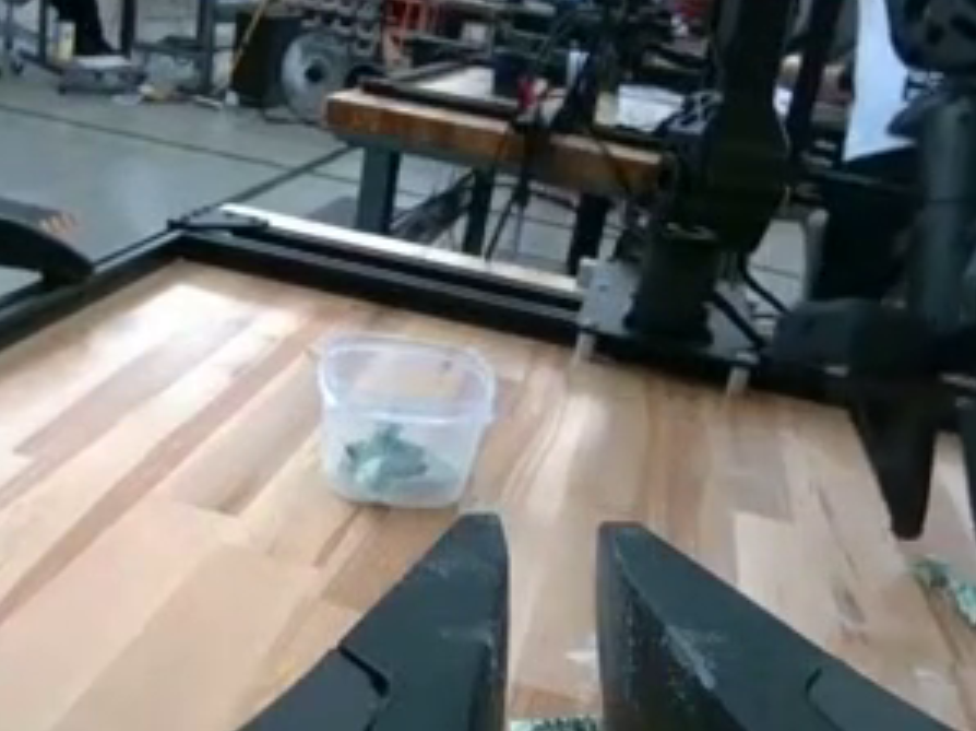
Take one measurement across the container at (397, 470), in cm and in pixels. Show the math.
True size: about 7.7 cm
Edge pixels: (322, 421), (489, 421)
Apparent size = 489 - 322 = 167 px
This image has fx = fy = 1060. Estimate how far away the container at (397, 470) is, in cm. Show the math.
Depth = focal length * true size / apparent size = 1060 * 7.7 / 167 = 48.9 cm
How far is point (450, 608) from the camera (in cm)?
8.4
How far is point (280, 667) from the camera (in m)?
0.381
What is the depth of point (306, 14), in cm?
472.9
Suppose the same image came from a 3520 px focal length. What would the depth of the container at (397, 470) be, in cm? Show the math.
Depth = focal length * true size / apparent size = 3520 * 7.7 / 167 = 162.3 cm
